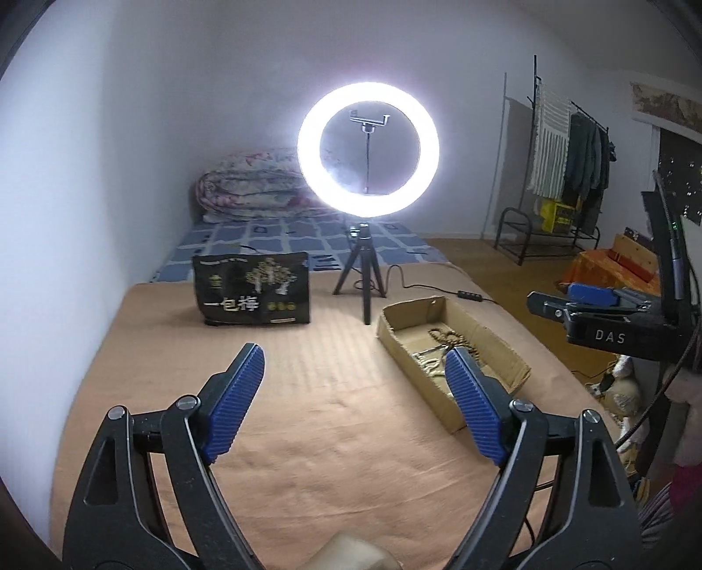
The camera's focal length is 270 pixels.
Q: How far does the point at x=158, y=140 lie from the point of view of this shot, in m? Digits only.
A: 0.652
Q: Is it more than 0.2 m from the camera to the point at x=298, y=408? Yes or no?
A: yes
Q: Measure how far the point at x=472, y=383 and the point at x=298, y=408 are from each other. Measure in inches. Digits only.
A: 13.1
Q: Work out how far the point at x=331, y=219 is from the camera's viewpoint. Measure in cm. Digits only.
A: 126.2
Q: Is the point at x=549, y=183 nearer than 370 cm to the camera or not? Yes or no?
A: yes
